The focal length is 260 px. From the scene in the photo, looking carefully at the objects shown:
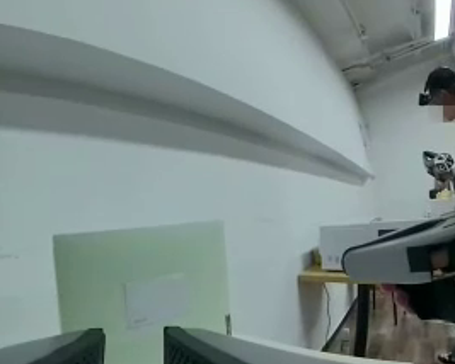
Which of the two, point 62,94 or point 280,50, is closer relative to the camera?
point 62,94

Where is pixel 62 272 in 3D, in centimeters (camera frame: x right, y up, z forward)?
(-16.7, -9.8, 21.9)

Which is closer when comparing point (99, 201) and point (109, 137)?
point (99, 201)

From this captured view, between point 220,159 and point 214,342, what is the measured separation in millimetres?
970

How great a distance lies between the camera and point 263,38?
1.364 meters

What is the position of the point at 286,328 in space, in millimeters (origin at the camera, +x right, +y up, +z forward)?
(353, -757, 1297)

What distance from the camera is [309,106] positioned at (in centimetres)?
171.1

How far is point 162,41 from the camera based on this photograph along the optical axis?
2.187 feet

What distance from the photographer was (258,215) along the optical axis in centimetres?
120.9

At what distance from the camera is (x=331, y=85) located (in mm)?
2729

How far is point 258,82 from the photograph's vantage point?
3.654 ft

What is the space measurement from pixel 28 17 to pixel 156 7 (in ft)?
1.370

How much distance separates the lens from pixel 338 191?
8.482ft

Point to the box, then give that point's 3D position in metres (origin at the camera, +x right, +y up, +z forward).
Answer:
(140, 293), at (-0.095, -0.133, 0.273)

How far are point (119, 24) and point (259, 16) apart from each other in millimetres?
1176

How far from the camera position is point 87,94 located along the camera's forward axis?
61.2cm

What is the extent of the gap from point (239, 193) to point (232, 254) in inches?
10.24

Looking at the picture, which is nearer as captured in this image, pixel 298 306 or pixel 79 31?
pixel 79 31
